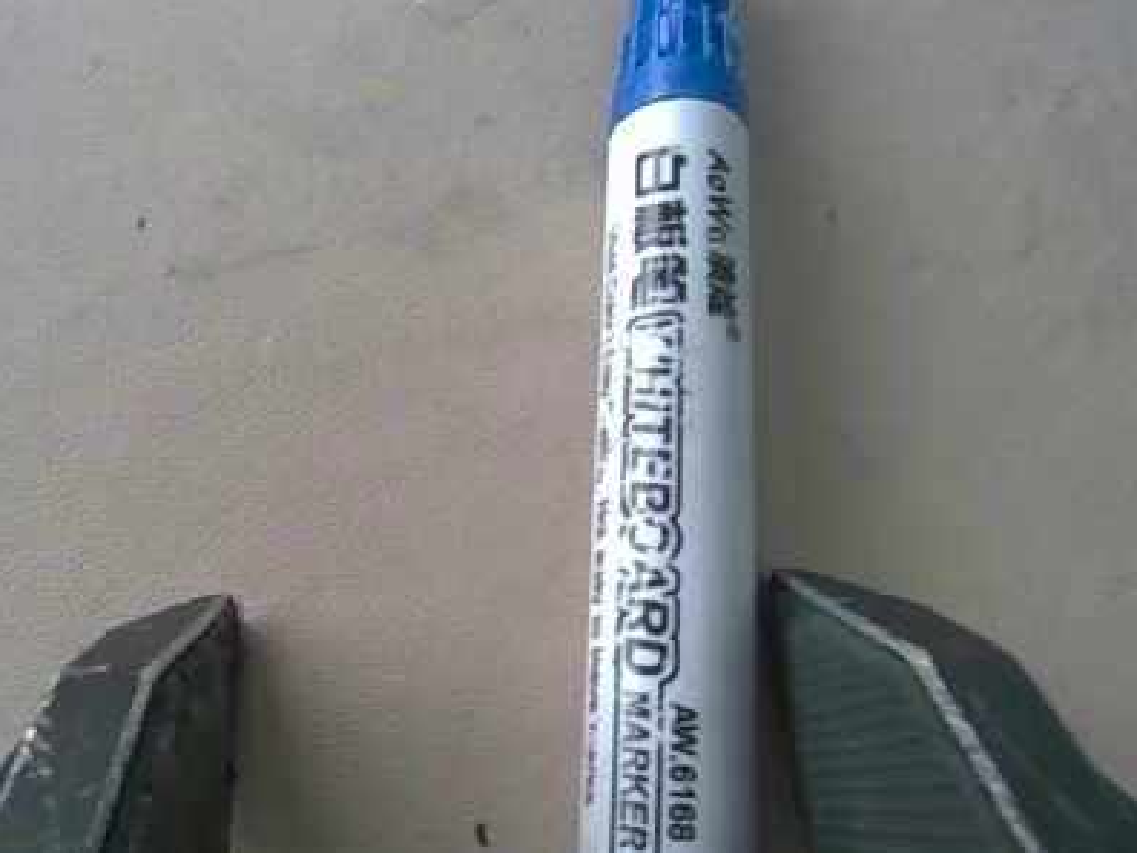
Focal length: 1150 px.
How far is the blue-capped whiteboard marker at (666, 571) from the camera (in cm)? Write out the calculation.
Physical span ≈ 1.3 cm
Edges: (593, 569), (756, 574)
Span in pixels = sqrt((756 - 593)^2 + (574 - 569)^2) = 163 px
Distance from the camera = focal length * physical span / span in pixels = 1150 * 1.3 / 163 = 9.2 cm
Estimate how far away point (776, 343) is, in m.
0.11
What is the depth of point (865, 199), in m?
0.11
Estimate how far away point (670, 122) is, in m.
0.11
